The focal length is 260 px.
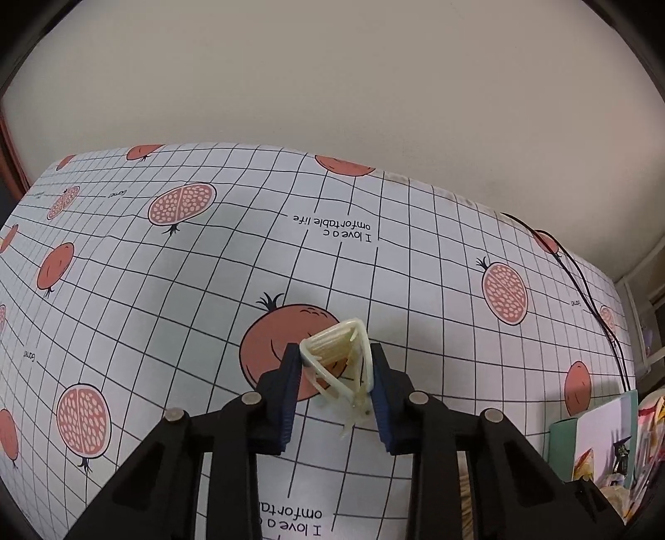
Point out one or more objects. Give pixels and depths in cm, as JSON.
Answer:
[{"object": "small cream plastic toothpick holder", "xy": [338, 352], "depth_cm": 12.8}]

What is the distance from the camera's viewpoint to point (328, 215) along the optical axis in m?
0.218

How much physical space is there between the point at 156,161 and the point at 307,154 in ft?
0.665

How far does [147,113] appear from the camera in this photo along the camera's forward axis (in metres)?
0.254

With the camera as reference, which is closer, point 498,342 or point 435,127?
point 498,342

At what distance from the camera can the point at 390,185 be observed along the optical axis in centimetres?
25.4

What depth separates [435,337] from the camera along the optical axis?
17.1 cm

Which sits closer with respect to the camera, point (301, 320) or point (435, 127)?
point (301, 320)

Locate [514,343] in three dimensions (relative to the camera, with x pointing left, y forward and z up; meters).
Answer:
(-0.159, 0.175, -0.050)

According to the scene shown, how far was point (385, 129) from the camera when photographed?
0.260 meters

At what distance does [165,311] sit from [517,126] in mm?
408

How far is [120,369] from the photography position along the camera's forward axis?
0.127 metres

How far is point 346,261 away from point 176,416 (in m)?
0.158

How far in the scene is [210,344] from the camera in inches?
5.88

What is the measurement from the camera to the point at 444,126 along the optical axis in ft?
0.775

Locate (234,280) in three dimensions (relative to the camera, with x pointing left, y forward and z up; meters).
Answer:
(0.070, 0.175, 0.004)

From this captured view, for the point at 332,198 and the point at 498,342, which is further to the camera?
the point at 332,198

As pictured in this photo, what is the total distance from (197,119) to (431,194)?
33.2cm
